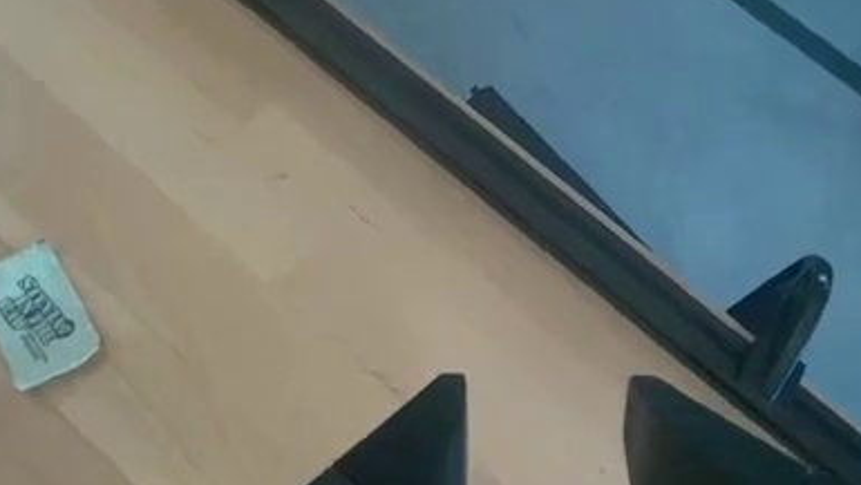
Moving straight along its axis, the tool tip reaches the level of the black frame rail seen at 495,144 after 25 cm.
